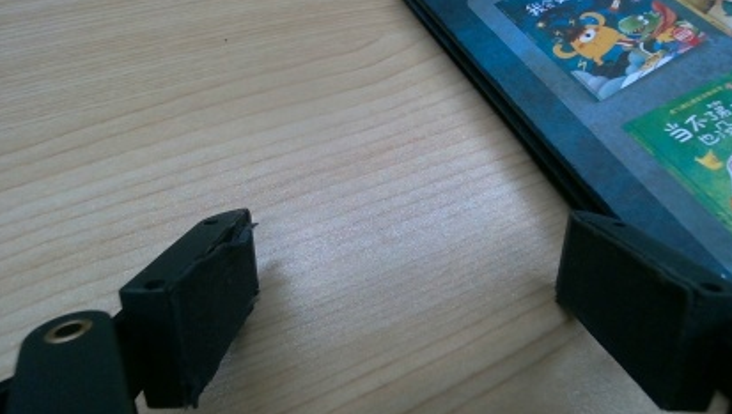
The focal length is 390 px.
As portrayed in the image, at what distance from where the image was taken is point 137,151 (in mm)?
125

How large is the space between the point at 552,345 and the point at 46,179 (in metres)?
0.154

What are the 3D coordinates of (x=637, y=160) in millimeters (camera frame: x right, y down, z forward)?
(76, -13, 106)

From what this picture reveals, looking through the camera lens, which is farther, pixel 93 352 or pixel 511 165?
pixel 511 165

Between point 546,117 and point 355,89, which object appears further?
point 355,89

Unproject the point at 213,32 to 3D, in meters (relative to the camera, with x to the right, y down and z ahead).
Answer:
(-0.060, -0.069, 0.152)

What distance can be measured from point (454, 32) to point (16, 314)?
15.5cm

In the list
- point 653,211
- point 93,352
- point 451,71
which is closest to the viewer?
point 93,352

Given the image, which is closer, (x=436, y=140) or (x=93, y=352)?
(x=93, y=352)

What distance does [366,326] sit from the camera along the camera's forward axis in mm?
97

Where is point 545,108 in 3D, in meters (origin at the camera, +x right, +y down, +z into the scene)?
(0.054, -0.030, 0.116)

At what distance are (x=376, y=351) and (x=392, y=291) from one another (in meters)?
0.016

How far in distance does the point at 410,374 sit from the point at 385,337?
0.010m

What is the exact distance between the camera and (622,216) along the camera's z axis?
9.7cm

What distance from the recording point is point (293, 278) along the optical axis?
10.4 cm

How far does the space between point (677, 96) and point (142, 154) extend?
0.554 feet

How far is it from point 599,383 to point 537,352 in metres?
0.015

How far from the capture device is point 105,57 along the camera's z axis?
0.146 m

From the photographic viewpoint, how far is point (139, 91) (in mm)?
137

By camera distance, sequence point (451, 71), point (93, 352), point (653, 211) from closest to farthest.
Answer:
point (93, 352)
point (653, 211)
point (451, 71)

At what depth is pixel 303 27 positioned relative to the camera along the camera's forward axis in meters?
0.153

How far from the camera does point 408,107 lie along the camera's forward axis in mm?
132

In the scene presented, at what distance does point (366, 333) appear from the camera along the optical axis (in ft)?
0.317
